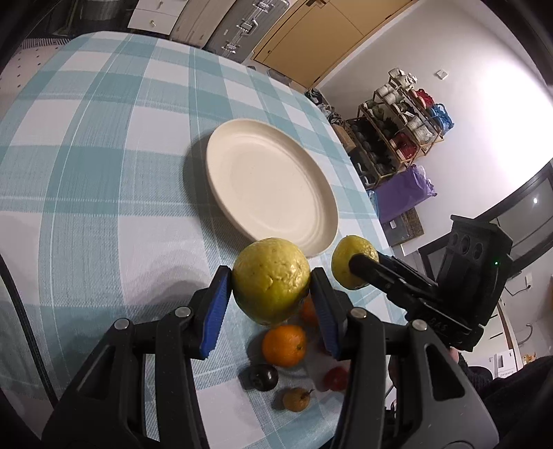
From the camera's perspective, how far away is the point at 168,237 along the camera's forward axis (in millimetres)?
162

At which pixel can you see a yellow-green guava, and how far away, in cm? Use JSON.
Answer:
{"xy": [271, 282], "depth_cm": 10.4}

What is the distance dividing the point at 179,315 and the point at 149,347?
19 millimetres

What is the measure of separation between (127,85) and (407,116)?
1.753 metres

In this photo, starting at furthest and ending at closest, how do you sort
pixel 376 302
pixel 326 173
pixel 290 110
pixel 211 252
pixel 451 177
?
1. pixel 451 177
2. pixel 290 110
3. pixel 326 173
4. pixel 376 302
5. pixel 211 252

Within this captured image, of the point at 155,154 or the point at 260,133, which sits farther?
the point at 260,133

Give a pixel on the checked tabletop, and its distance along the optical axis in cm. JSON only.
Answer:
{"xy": [103, 173], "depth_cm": 14.3}

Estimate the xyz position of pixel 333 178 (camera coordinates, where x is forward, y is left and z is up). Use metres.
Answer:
(0.402, -0.122, 0.075)

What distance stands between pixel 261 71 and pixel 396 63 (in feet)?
4.767

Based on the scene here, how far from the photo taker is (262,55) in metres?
1.744

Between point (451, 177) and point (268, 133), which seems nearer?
point (268, 133)

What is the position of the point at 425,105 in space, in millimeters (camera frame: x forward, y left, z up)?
(1141, -1183, 852)

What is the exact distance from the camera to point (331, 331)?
2.84 inches

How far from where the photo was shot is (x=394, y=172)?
4.911ft

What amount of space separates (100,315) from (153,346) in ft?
0.285

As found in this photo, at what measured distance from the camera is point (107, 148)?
0.501 ft

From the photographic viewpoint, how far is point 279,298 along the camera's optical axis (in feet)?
0.335

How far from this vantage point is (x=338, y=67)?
6.673 feet

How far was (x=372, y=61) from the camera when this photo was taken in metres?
1.724
